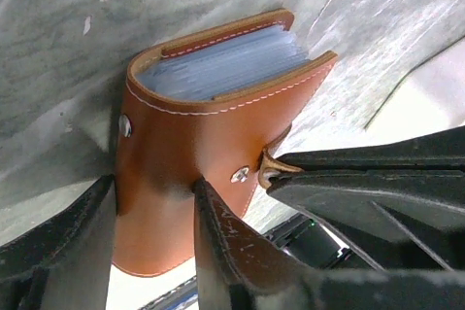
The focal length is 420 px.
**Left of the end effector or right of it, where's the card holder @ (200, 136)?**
Right, as far as I can tell.

